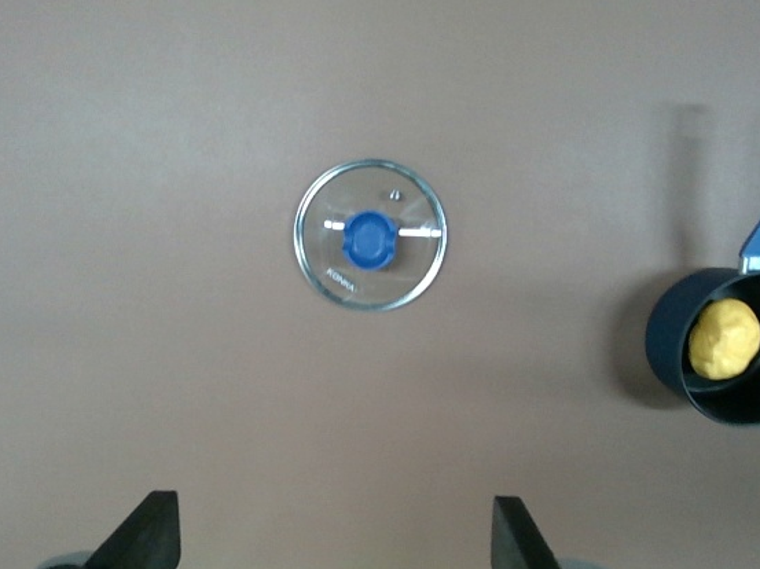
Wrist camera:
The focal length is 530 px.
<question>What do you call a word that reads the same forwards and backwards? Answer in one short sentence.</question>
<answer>It is called a palindrome.</answer>
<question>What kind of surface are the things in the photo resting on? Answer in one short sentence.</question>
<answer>They are on a plain, smooth, greyish-beige surface.</answer>
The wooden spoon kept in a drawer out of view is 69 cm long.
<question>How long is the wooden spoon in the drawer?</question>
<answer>69 cm</answer>
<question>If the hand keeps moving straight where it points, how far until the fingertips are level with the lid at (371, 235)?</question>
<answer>40.6 cm</answer>
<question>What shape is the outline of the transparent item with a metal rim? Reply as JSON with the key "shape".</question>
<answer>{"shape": "circle"}</answer>
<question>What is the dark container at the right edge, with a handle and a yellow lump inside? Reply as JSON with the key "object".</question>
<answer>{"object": "pot"}</answer>
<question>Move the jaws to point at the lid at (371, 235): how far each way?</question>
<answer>1.2 cm right; 12.0 cm up</answer>
